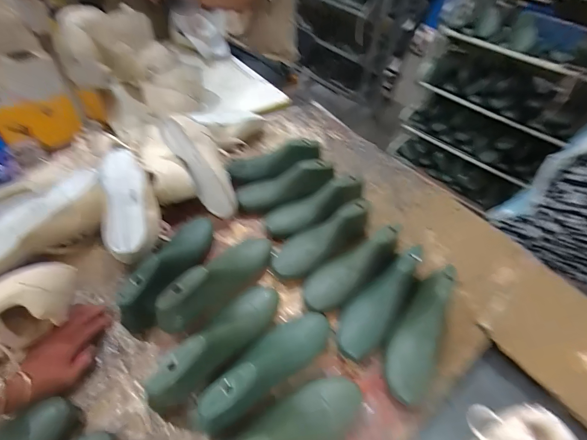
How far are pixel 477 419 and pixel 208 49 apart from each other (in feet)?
4.414

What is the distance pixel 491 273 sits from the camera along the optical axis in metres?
0.660

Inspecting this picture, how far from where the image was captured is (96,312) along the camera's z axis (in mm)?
536

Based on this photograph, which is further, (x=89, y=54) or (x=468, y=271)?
(x=89, y=54)

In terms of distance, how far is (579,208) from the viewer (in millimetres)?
732

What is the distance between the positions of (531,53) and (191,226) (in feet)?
3.836

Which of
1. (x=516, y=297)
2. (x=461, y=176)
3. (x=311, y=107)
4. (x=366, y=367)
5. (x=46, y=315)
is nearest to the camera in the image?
(x=46, y=315)

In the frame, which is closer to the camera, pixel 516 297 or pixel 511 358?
pixel 511 358

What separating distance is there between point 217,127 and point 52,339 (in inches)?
21.18

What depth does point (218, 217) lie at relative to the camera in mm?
700

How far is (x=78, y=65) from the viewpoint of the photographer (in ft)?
3.037

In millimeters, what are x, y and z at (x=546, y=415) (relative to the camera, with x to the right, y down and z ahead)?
(379, 293, 464)

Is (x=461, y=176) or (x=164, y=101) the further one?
(x=461, y=176)

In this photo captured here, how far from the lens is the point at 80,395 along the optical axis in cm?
45.7

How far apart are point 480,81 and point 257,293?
1221 millimetres

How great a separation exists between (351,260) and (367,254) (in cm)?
3.1

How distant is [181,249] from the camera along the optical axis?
0.572 metres

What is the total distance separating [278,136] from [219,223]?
386mm

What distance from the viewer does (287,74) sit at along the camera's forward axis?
1.596 m

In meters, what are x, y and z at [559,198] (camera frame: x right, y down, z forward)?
(0.655, -0.053, 0.761)

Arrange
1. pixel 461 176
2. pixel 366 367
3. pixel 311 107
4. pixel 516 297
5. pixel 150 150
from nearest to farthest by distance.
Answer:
pixel 366 367
pixel 516 297
pixel 150 150
pixel 311 107
pixel 461 176

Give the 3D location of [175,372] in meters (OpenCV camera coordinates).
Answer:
(-0.157, 0.202, 0.411)

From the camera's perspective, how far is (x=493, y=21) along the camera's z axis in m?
1.107
